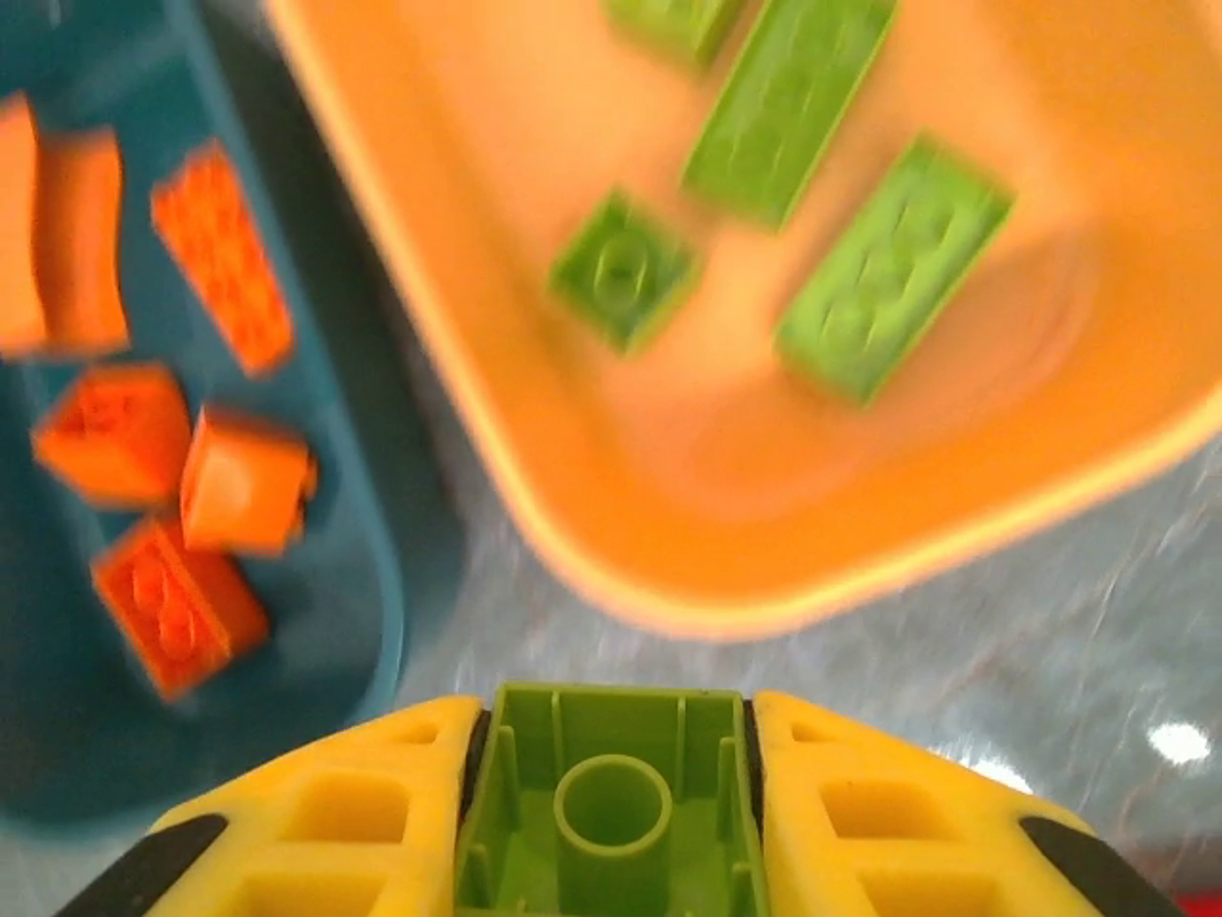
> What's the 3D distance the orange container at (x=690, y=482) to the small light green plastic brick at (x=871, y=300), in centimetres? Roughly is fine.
7 centimetres
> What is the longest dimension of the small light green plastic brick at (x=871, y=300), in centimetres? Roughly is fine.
6 centimetres
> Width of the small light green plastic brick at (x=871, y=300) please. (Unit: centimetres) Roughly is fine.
3 centimetres
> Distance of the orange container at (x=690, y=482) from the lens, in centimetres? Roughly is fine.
22 centimetres
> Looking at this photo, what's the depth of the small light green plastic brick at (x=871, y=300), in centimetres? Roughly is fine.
19 centimetres
